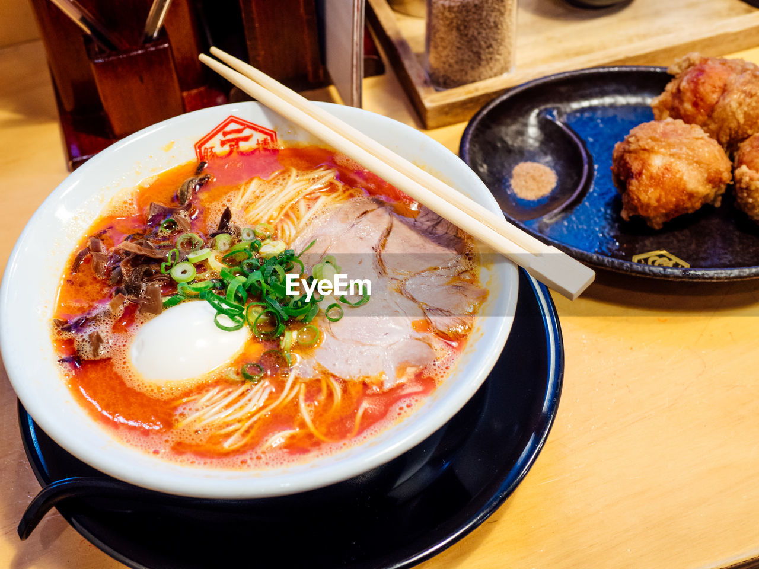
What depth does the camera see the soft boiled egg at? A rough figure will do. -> Roughly 36cm from the viewpoint.
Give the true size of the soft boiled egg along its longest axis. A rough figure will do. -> Looks like 5cm.
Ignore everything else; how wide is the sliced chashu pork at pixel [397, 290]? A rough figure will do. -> Probably around 8cm.
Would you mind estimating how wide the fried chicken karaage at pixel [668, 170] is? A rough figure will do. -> Probably around 6cm.
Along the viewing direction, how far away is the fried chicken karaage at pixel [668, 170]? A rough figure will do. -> Close to 45cm.
